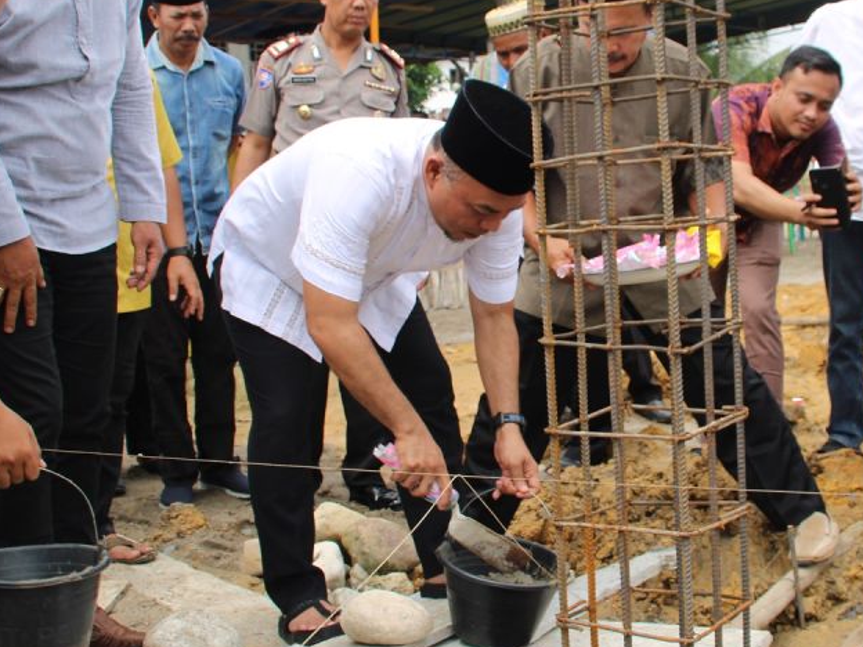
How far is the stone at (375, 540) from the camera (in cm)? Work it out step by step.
Edges: (341, 543), (414, 543)
True size ≈ 24.4 cm
Apparent size = 414 − 341 = 73 px
Focal length ≈ 1290 px
Distance = focal length × true size / apparent size = 1290 × 24.4 / 73 = 431.2 cm
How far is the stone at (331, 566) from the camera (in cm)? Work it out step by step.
Edges: (320, 540), (339, 589)
True size ≈ 16.5 cm
Apparent size = √((339 − 320)² + (589 − 540)²) = 53 px
Distance = focal length × true size / apparent size = 1290 × 16.5 / 53 = 401.6 cm
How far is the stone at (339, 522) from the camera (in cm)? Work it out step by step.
Edges: (313, 517), (365, 517)
True size ≈ 17.3 cm
Apparent size = 365 − 313 = 52 px
Distance = focal length × true size / apparent size = 1290 × 17.3 / 52 = 429.2 cm
